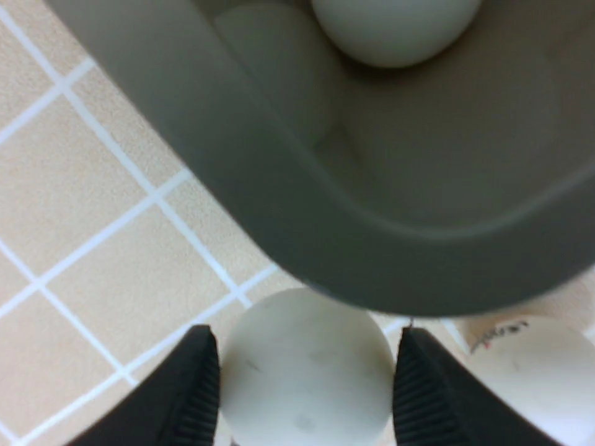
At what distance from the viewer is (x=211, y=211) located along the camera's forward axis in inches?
6.55

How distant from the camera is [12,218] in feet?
0.55

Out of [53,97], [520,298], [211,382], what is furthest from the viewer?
[53,97]

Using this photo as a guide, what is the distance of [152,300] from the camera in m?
0.17

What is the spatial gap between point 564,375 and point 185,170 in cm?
11.7

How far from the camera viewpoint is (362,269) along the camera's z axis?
0.08 meters

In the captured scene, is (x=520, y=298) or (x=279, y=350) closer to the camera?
(x=520, y=298)

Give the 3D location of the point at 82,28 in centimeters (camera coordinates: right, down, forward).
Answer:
(-2.6, -2.3, 6.8)

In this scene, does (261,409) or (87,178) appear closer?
(261,409)

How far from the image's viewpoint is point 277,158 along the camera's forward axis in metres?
0.07

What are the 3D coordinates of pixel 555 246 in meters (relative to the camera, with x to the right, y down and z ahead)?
(0.036, 0.003, 0.078)

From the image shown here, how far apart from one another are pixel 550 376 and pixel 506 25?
9.1cm

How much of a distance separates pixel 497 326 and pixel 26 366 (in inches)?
5.82

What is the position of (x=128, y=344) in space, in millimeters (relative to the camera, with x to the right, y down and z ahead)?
(-54, 39, 179)

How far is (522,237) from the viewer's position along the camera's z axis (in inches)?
3.05

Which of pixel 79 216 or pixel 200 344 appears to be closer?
pixel 200 344

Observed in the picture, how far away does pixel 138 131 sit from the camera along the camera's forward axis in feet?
0.52

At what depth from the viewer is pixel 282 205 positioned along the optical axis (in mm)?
76

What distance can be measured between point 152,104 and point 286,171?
0.02 metres

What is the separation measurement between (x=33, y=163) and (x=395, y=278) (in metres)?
0.12

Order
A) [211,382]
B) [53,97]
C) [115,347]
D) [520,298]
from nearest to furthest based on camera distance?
[520,298], [211,382], [53,97], [115,347]

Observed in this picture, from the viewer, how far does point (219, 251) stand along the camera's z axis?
0.17 meters
